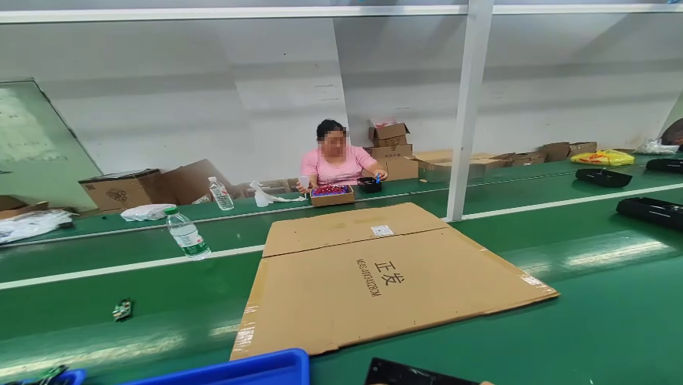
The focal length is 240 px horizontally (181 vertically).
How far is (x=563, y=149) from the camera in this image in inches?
136.41

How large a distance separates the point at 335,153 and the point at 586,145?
4139mm

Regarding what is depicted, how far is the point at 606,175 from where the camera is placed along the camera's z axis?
3.618ft

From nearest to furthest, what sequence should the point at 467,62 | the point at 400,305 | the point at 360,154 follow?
the point at 400,305, the point at 467,62, the point at 360,154

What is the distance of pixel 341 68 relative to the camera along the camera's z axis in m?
2.44

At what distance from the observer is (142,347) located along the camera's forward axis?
460 mm

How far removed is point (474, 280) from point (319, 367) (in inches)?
14.76

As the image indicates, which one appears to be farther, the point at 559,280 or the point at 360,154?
the point at 360,154

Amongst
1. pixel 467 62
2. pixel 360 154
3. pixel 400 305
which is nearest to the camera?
pixel 400 305

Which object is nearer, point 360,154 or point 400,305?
point 400,305

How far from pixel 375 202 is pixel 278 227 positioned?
1.746 feet

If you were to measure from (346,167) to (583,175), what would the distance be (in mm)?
1318

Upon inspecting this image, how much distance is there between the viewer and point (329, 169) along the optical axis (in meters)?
1.61

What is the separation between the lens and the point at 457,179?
78.5 centimetres

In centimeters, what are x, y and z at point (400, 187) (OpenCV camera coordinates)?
(35.0, -3.0, 141.3)

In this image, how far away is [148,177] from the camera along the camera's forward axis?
125.77 inches

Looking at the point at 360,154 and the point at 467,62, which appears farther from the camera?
the point at 360,154

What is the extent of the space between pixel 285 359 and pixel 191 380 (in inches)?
5.30

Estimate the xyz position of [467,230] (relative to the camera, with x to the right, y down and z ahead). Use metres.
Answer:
(0.416, 0.165, 0.751)

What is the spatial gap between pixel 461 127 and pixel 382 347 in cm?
74.2

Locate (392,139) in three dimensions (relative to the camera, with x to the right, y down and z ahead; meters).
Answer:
(0.640, -0.840, 3.042)

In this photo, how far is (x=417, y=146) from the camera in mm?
3156

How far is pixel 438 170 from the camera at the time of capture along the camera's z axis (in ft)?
4.74
